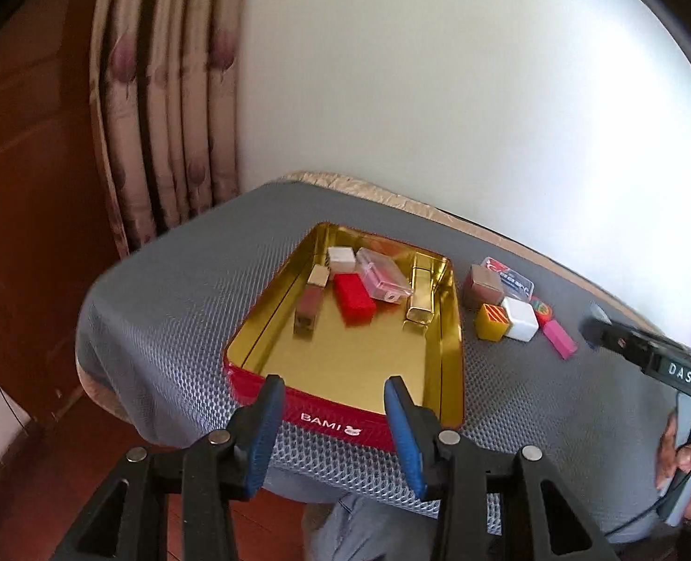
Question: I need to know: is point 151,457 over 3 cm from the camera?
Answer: Yep.

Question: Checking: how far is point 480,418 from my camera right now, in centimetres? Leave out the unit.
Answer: 24.6

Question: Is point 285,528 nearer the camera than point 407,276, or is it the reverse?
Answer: point 407,276

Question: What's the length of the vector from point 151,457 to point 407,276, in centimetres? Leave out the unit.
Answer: 34.0

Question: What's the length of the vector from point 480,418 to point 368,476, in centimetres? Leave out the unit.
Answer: 13.5

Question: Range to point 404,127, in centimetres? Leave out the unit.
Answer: 57.5

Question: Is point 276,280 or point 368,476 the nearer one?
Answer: point 368,476

